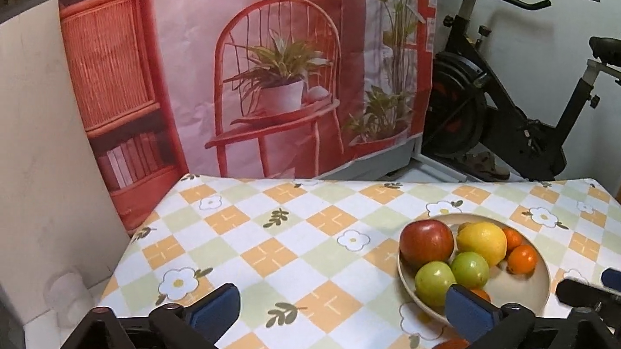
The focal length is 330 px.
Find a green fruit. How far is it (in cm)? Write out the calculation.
Location: (433, 278)
Opposite edges: (423, 302), (444, 262)
Size in the image = sqrt((444 - 423)**2 + (302 - 262)**2) = 45 px
Actual size ~ 4.7 cm
Depth = focal length * actual size / size in the image = 330 * 4.7 / 45 = 34.5 cm
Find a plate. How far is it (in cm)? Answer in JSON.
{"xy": [527, 290], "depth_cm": 35.1}
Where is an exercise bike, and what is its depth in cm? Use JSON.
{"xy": [460, 120], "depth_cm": 135.3}
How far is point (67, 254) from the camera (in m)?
0.831
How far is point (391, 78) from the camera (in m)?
1.137
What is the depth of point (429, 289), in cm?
32.3
